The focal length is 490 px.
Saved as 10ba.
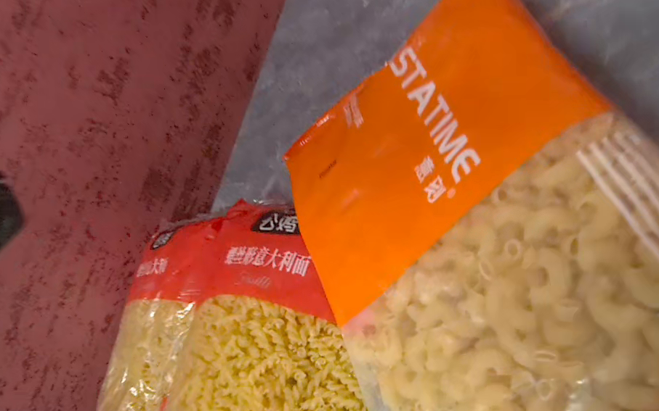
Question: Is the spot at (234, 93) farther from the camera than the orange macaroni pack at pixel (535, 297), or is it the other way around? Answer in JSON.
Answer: {"result": "spot at (234, 93)"}

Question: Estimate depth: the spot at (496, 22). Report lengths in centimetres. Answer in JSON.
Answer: {"result_cm": 26.6}

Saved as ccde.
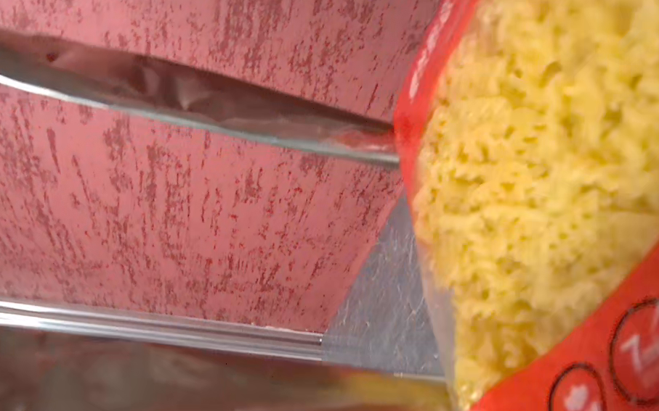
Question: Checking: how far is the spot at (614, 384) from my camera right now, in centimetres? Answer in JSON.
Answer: {"result_cm": 10.6}

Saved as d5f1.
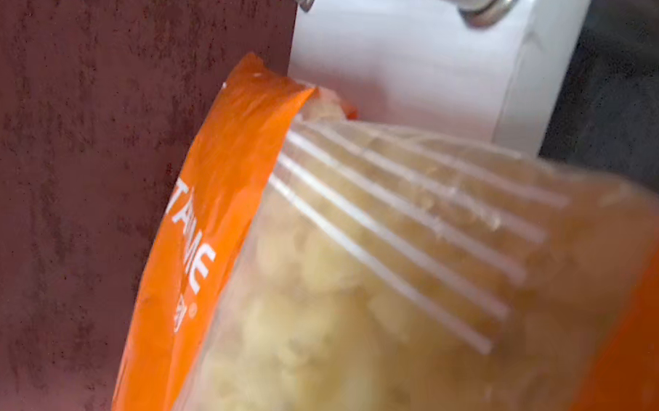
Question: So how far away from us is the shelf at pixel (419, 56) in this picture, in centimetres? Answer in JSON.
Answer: {"result_cm": 16.0}

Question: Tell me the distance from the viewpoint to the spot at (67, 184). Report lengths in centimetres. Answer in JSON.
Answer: {"result_cm": 41.0}

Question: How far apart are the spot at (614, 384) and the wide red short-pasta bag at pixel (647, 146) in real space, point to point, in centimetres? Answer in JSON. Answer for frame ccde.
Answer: {"result_cm": 5.2}

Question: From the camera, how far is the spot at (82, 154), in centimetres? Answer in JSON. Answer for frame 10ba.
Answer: {"result_cm": 48.9}

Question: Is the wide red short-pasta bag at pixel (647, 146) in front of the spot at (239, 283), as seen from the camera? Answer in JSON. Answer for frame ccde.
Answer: {"result": true}

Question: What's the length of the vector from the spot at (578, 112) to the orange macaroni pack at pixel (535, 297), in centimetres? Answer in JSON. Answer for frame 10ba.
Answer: {"result_cm": 7.7}

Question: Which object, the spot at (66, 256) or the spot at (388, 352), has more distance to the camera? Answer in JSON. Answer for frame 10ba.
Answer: {"result": "spot at (66, 256)"}

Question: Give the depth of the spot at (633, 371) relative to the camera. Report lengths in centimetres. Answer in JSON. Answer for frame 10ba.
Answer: {"result_cm": 16.8}

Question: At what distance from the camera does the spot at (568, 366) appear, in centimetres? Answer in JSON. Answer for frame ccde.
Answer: {"result_cm": 12.0}

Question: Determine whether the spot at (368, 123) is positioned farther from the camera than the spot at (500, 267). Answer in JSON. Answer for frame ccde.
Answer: {"result": true}

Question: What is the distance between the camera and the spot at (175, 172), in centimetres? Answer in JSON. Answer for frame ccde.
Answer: {"result_cm": 58.9}

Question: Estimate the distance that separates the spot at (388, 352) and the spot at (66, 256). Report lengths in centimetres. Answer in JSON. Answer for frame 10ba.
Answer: {"result_cm": 36.6}

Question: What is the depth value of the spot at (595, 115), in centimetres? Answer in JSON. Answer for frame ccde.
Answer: {"result_cm": 12.5}

